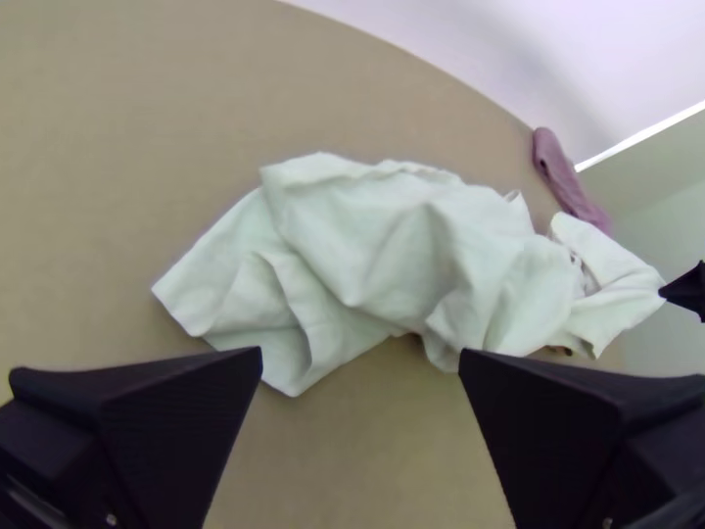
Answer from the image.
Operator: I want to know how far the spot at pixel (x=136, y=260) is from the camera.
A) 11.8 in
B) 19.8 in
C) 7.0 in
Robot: C
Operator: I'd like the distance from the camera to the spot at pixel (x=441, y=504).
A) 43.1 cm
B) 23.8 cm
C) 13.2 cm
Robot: B
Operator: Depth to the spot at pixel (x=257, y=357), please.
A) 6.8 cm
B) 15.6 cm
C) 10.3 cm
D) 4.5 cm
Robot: C
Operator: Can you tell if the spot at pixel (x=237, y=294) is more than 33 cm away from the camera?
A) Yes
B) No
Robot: B
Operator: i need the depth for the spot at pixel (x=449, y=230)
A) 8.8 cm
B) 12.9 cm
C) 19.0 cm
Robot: C
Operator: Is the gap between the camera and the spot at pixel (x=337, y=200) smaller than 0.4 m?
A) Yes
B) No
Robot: A
